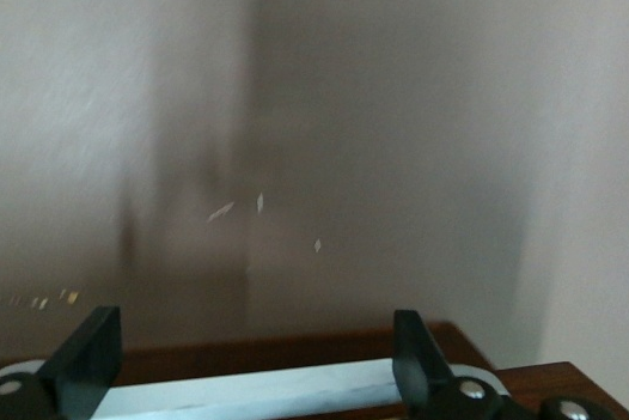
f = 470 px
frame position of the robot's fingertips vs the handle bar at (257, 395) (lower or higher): Higher.
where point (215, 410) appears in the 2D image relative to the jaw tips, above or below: Below.
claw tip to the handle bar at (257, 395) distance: 3.8 centimetres.
